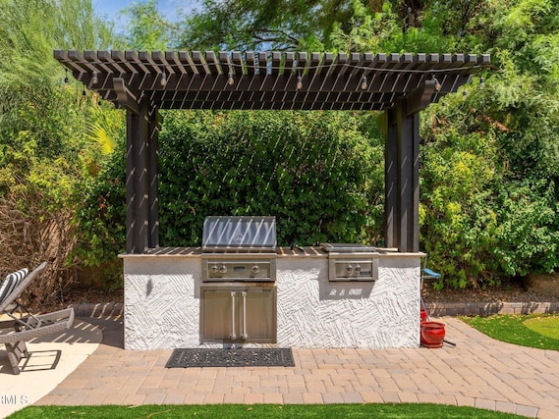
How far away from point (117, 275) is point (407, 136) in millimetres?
4854

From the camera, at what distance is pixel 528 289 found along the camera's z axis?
25.7 feet

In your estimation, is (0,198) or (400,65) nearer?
(400,65)

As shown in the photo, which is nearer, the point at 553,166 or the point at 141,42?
the point at 553,166

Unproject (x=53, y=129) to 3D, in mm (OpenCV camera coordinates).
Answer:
(-3740, -1333, 7707)

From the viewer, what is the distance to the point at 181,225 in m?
6.98

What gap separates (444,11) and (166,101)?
20.8ft

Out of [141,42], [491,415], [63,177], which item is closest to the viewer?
[491,415]

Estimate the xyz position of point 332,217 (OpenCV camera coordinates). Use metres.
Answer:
(0.81, 0.12, 7.19)

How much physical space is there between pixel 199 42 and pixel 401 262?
347 inches

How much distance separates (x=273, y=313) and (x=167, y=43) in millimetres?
8700

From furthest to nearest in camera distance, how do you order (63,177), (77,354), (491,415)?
(63,177) → (77,354) → (491,415)

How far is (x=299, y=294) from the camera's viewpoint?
5375mm

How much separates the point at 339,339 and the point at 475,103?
15.3 ft

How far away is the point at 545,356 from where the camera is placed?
16.8 ft

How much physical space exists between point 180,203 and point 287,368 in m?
3.18

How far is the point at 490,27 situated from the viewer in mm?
8656

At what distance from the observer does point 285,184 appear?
6963 millimetres

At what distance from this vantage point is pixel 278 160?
7.07 m

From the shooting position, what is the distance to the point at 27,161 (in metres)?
7.40

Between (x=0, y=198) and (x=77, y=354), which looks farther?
(x=0, y=198)

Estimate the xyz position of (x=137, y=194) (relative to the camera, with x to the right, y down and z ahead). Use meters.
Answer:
(-1.69, -0.17, 5.55)

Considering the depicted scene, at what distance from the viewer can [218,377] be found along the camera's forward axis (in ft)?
14.5
